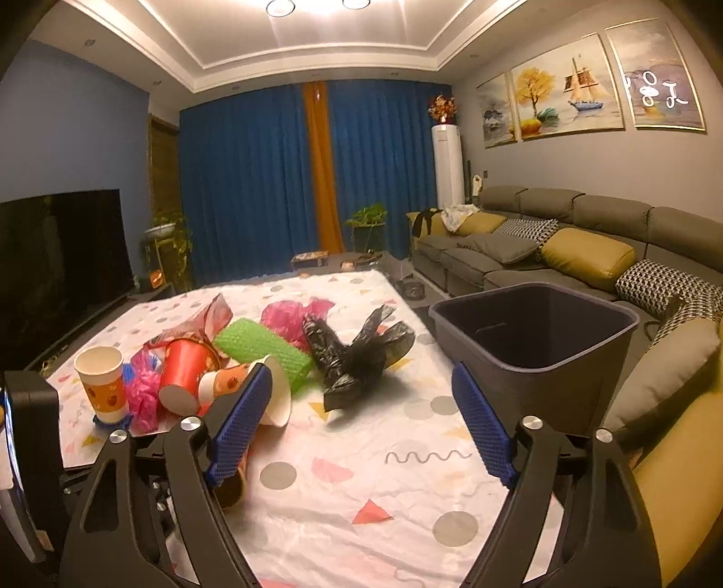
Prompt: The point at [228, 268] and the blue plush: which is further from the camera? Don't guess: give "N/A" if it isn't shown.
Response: N/A

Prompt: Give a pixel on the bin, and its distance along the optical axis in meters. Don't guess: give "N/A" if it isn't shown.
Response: [543, 343], 0.37 metres

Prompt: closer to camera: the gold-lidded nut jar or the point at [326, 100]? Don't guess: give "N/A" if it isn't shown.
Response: N/A

